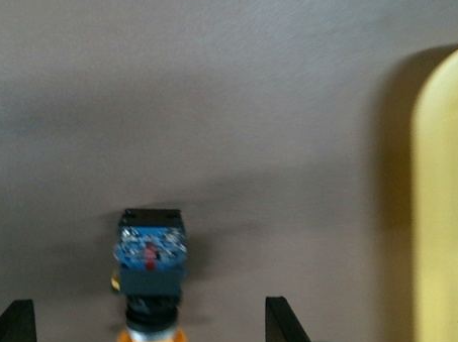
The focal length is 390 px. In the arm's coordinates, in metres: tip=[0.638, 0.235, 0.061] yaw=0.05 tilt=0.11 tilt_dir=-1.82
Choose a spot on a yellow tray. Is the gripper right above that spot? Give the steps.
Yellow tray: pixel (455, 113)
Going straight down, the gripper lands at: (155, 271)
Error right in the image ≈ 0.158 m
Error up in the image ≈ 0.073 m
Image right, in the arm's axes = (cos(yaw), sin(yaw)) = (cos(0.05), sin(0.05)) = (0.999, 0.050)
Image up, in the arm's axes = (-sin(yaw), cos(yaw)) = (-0.050, 0.999)
Move = error right · image right + error up · image up = 0.158 · (0.999, 0.050) + 0.073 · (-0.050, 0.999) = (0.154, 0.081) m
Goal = tip + move = (0.638, 0.235) + (0.154, 0.081) = (0.792, 0.316) m
Distance to move = √(0.154² + 0.081²) = 0.174 m
Lined up (within 0.02 m)? 0.174 ≥ 0.02, so no
